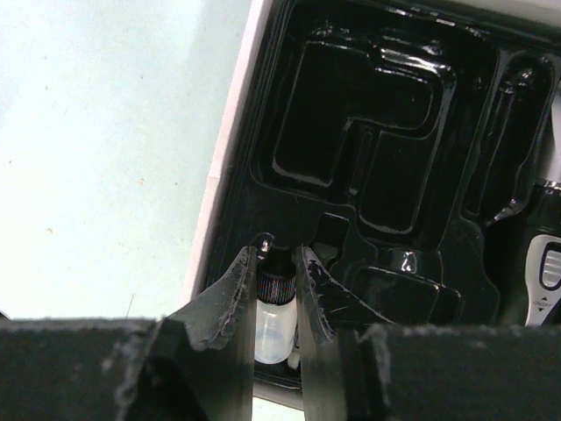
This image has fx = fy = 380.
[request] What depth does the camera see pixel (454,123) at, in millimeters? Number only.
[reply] 203
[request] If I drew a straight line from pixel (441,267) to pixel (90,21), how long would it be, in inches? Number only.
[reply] 10.0
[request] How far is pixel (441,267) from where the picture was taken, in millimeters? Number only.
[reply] 188
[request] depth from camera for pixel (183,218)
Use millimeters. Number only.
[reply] 244
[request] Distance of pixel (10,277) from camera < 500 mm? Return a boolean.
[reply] true
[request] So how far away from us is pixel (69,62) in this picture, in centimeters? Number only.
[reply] 24.1
